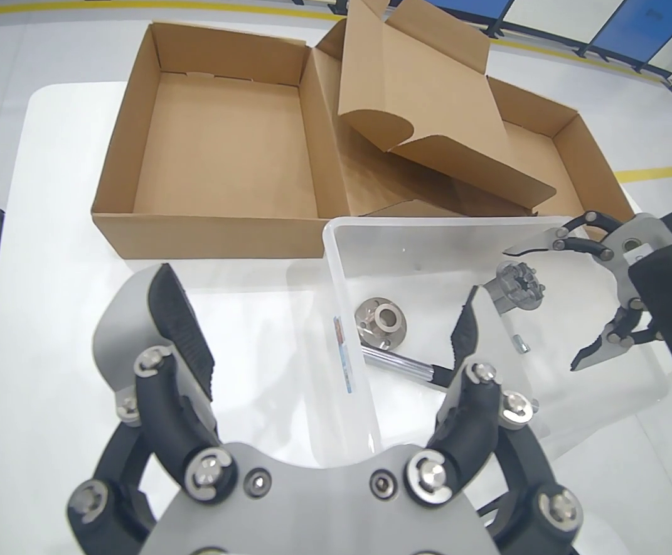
[INFO] the spot at (26, 390) z-depth: 8 inches
[INFO] closest to lens, the spot at (22, 330) or the spot at (507, 265): the spot at (22, 330)
[INFO] farther from viewpoint the spot at (304, 513) vs the spot at (248, 421): the spot at (248, 421)
[INFO] true distance the spot at (304, 513) to the spot at (492, 32): 124 inches
[INFO] d(the spot at (22, 330), the spot at (325, 183)): 13 inches
[INFO] the spot at (325, 183) depth estimate: 14 inches
[INFO] depth to the spot at (492, 32): 89 inches
